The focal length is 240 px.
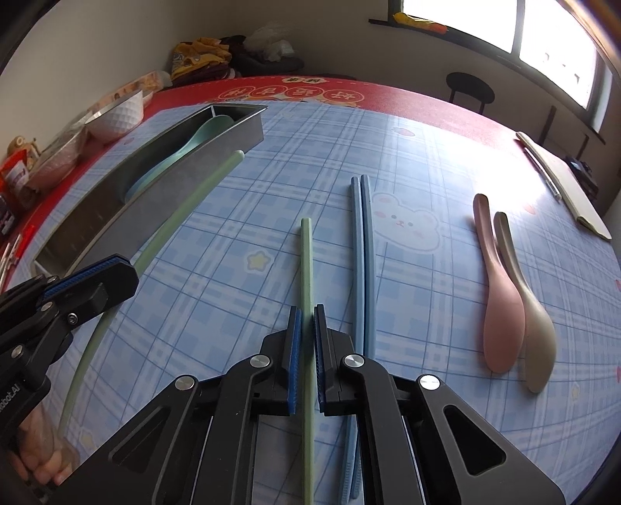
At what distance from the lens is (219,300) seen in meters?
0.14

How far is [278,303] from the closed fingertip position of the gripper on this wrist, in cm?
2.1

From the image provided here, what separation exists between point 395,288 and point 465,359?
0.209 ft

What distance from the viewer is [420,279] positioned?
141 mm

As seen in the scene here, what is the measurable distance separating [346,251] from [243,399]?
115 millimetres

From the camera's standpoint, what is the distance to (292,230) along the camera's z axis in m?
0.17

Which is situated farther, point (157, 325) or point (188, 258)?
point (188, 258)

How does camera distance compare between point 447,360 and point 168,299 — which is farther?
point 168,299

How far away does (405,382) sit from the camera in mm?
70

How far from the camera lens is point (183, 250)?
0.16m

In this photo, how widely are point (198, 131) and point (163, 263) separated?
159 millimetres

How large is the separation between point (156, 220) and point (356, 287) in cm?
16.2

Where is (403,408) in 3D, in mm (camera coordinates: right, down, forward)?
(32, 49, 63)

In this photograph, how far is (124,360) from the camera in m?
0.11

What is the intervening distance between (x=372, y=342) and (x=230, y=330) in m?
0.08

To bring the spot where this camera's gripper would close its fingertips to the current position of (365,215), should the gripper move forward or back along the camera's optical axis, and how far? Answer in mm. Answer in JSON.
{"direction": "forward", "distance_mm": 40}

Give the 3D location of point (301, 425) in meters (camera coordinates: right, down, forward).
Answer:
(-0.002, 0.081, 0.096)

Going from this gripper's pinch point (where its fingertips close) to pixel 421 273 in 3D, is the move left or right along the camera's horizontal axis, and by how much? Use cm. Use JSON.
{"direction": "right", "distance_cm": 7.3}

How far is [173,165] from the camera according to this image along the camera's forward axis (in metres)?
0.16

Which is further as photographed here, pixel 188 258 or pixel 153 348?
pixel 188 258

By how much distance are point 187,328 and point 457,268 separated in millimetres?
180

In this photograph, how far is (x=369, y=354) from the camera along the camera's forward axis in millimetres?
115

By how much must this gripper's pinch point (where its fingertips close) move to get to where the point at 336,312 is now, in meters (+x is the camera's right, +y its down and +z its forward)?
(0.016, -0.006, 0.002)

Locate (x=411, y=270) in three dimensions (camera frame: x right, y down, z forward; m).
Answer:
(0.068, 0.008, 0.144)

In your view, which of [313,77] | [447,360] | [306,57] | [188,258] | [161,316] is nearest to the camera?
[447,360]

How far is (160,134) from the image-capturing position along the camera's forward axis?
203mm

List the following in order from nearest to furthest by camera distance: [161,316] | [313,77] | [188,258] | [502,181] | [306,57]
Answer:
1. [161,316]
2. [188,258]
3. [502,181]
4. [313,77]
5. [306,57]
